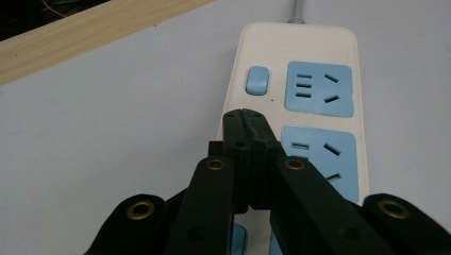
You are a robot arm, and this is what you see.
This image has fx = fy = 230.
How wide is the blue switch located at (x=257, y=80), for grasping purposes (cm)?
1.1 cm.
